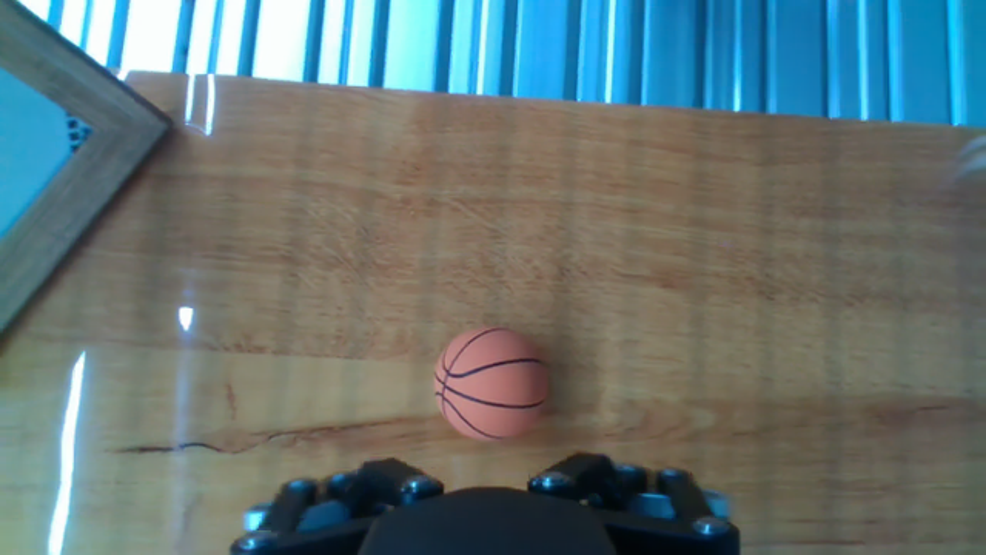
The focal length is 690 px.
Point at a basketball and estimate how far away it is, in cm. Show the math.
Location: (490, 370)
Edge pixels: (435, 383), (547, 383)
Size in pixels = 547 - 435 = 112 px
Real size: about 5.8 cm
Distance = focal length * real size / size in pixels = 690 * 5.8 / 112 = 35.7 cm
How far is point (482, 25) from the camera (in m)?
0.436
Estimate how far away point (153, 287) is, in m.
0.404
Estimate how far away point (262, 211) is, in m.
0.412
